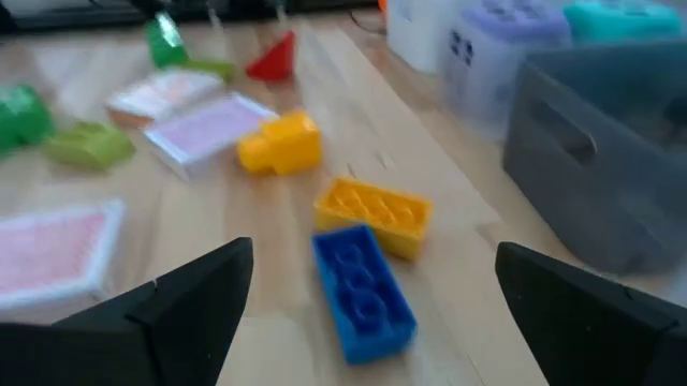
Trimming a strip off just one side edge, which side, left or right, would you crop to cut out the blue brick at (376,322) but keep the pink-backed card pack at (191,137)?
Right.
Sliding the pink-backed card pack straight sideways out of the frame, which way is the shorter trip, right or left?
Left.
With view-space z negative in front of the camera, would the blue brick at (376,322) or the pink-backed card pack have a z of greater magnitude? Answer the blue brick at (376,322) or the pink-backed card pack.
The pink-backed card pack.
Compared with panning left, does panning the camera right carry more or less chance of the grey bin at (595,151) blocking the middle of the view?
More.
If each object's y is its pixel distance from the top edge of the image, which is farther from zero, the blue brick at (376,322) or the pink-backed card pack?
The blue brick.
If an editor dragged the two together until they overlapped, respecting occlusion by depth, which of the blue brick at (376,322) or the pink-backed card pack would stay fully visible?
The blue brick.
